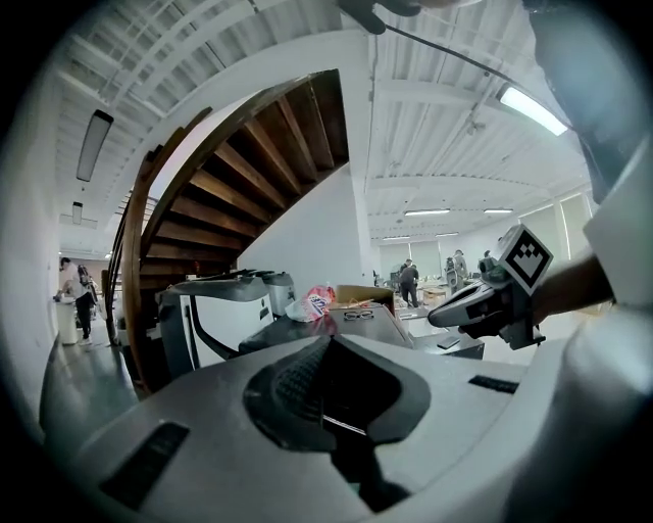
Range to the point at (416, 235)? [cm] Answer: 389.1
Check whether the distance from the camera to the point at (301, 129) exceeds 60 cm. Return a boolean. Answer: true
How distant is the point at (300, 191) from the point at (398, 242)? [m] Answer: 3.385
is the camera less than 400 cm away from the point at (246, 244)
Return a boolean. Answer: true
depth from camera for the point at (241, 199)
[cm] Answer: 138.4
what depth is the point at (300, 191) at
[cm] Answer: 189.9
